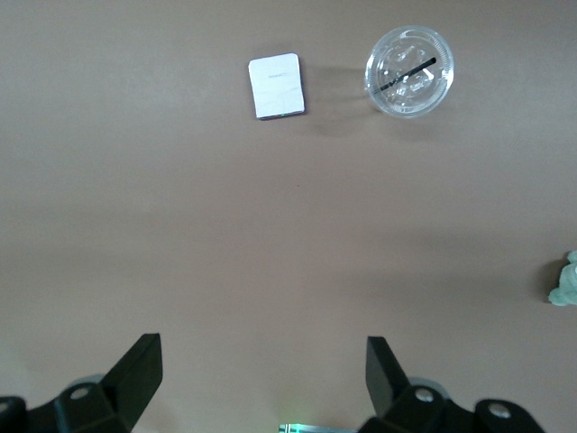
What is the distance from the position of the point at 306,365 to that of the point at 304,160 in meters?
0.370

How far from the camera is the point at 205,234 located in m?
0.592

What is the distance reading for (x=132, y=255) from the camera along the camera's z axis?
60.8 centimetres

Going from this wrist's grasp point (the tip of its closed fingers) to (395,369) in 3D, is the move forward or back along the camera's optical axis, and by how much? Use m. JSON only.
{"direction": "back", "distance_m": 0.044}

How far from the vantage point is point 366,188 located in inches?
22.04

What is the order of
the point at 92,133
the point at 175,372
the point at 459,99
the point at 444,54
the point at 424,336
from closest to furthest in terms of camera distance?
the point at 444,54
the point at 459,99
the point at 92,133
the point at 424,336
the point at 175,372

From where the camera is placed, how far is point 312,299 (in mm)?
606

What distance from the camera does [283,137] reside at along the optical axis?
551 mm

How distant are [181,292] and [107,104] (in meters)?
0.336

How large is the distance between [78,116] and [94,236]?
202 mm

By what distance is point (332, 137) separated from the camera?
0.546 m

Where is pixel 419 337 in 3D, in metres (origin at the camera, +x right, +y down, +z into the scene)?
(0.227, 0.211, 0.610)

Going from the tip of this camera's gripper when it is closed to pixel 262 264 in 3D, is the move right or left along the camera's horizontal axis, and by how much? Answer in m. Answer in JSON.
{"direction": "left", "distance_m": 0.037}

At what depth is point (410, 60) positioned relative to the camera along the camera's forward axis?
405 millimetres

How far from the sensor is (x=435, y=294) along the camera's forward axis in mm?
591

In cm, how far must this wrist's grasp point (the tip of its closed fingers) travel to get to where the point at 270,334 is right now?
48.6

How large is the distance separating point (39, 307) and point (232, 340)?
36.5cm

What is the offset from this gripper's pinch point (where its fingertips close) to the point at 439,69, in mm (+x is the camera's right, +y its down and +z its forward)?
(182, -231, 234)

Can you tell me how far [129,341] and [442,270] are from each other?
22.67 inches

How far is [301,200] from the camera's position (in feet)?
1.870

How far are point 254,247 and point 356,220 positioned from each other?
176 mm

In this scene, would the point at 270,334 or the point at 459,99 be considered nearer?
the point at 459,99

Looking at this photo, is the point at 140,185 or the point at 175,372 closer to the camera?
the point at 140,185

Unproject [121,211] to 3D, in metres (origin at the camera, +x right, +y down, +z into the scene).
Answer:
(-0.289, -0.011, 0.591)

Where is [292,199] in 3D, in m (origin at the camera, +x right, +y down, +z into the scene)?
(0.003, -0.030, 0.570)

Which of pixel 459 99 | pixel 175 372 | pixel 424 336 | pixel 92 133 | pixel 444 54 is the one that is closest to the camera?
pixel 444 54
